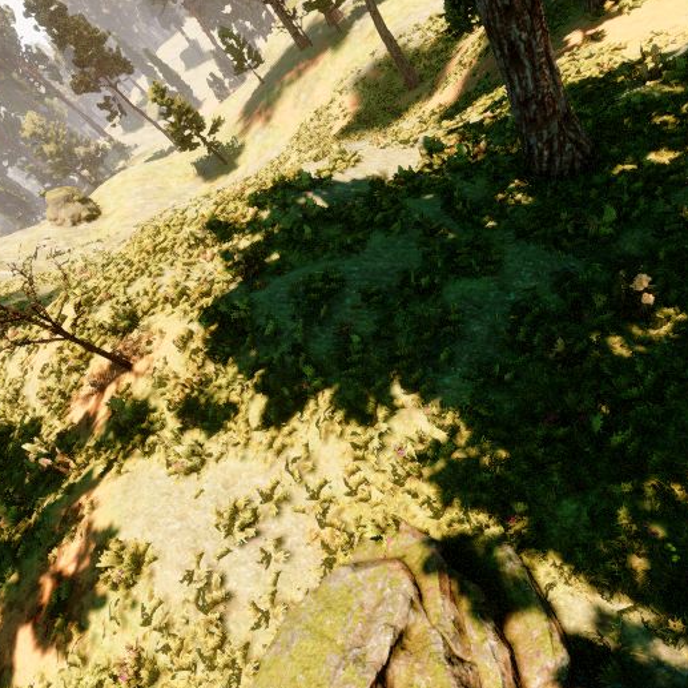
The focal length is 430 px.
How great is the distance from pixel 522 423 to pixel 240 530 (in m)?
4.45

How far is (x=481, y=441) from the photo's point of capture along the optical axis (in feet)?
20.4

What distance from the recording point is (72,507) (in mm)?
7720

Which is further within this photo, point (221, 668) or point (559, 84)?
point (559, 84)

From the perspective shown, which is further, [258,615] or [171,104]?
[171,104]

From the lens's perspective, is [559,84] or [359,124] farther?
[359,124]

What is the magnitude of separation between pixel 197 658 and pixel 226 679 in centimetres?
51

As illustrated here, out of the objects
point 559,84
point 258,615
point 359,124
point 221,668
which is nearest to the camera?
point 221,668

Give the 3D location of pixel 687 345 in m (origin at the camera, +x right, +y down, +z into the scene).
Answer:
(4.90, 0.03, 6.36)

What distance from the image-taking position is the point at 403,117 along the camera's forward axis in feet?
88.3

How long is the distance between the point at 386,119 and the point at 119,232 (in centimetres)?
2284

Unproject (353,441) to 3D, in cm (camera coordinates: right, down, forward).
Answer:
(14, 157, 681)

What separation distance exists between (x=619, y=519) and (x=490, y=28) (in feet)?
26.3

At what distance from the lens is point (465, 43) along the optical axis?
87.6 ft

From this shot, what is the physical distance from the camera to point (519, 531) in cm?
545

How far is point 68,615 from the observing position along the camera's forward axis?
20.9ft

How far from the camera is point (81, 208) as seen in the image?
123 feet

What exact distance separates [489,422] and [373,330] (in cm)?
269

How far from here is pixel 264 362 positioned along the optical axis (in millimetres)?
8050

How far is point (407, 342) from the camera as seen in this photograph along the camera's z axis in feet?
25.0

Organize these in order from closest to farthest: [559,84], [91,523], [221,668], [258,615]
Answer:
[221,668] → [258,615] → [91,523] → [559,84]

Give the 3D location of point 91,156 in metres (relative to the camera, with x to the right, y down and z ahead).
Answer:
(-44.30, -32.71, 73.27)

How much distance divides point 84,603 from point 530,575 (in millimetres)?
6561
